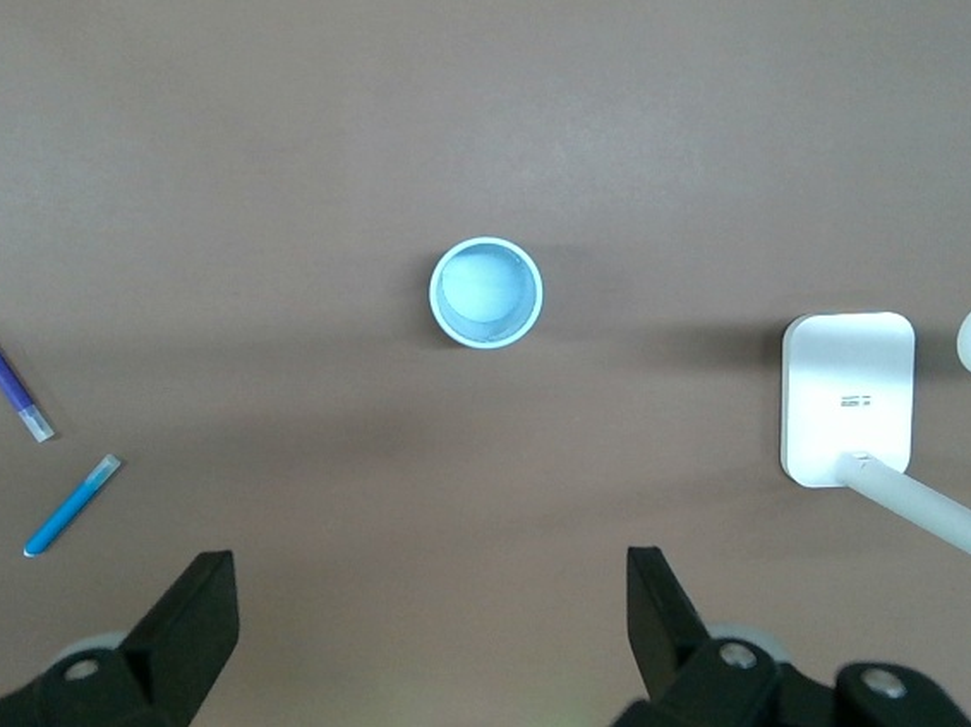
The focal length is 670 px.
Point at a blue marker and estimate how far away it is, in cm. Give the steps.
Position in the image: (38, 542)
Edges: (26, 556), (117, 457)
Apparent size = √((117 - 26)² + (556 - 457)²) = 134 px
Actual size ≈ 13.6 cm
Depth = focal length · actual size / apparent size = 670 · 13.6 / 134 = 68.0 cm
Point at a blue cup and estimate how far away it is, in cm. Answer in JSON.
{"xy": [484, 285], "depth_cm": 61.8}
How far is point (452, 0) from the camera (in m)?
0.592
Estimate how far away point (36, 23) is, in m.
0.593
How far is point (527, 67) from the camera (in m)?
0.600
